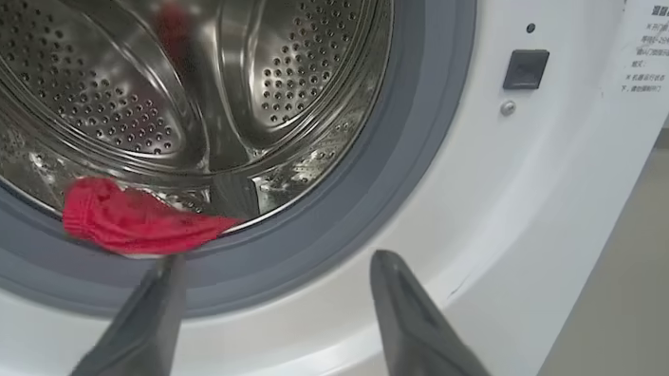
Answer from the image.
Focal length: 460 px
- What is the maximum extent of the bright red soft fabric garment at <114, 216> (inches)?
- Approximately 3.9 inches.
